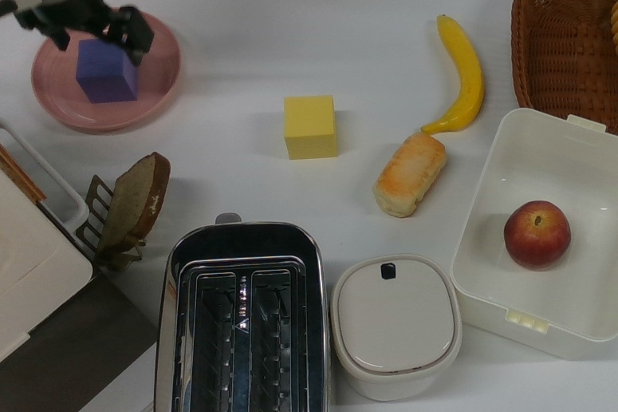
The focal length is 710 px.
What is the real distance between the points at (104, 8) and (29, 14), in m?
0.115
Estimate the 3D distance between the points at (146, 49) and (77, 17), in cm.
9.0
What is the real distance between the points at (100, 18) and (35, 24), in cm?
10.8
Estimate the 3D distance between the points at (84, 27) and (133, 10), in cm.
5.8
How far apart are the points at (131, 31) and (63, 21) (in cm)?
7.0
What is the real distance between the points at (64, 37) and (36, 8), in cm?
14.4
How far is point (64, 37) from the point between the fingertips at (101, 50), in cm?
4.4
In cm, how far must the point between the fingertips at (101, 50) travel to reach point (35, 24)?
7.8
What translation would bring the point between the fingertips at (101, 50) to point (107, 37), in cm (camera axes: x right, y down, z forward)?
3.6, 0.1, -7.2
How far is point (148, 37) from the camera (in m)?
0.825
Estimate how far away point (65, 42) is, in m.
0.870
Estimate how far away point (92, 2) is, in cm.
74.8
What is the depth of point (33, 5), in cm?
71.9
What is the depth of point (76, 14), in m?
0.740
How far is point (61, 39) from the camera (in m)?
0.857
